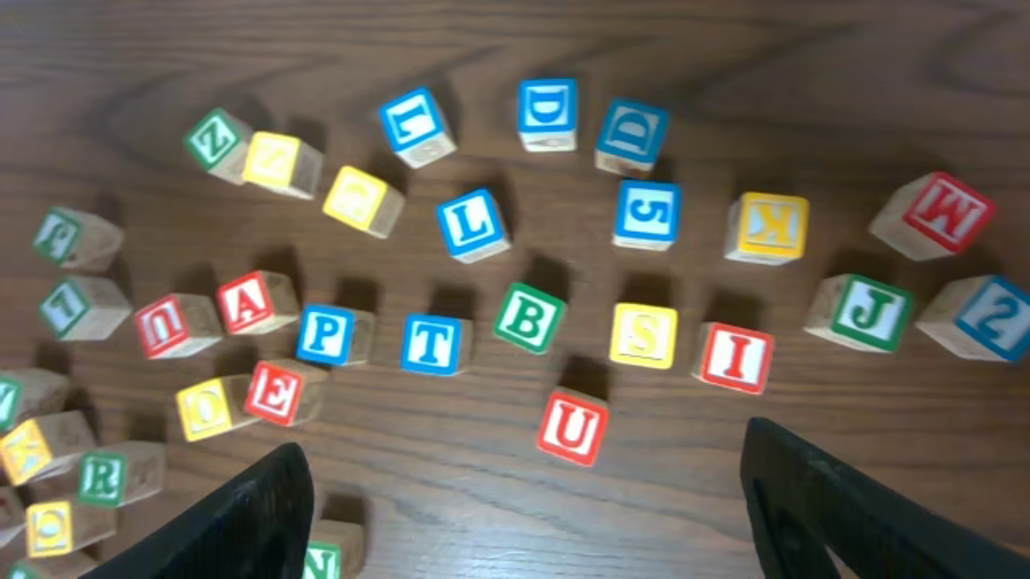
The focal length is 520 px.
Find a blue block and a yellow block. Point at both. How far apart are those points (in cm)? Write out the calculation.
Blue block: pixel (430, 348), depth ≈ 28.0 cm
Yellow block: pixel (646, 322), depth ≈ 26.2 cm
Difference across the image ≈ 11.2 cm
Depth difference = 28.0 - 26.2 = 1.8 cm
Total distance = √(difference across the image² + depth difference²) = √(11.2² + 1.8²) = 11.3 cm
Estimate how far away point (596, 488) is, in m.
0.288
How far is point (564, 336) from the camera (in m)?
0.298
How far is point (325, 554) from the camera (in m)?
0.279
